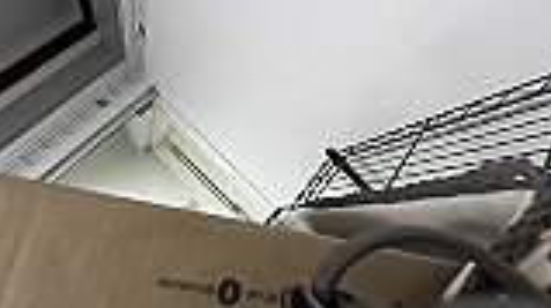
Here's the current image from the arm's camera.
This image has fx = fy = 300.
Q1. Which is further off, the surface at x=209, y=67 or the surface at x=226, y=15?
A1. the surface at x=209, y=67

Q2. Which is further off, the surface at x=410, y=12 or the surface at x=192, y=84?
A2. the surface at x=192, y=84

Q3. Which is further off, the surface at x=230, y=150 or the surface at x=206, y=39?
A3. the surface at x=230, y=150

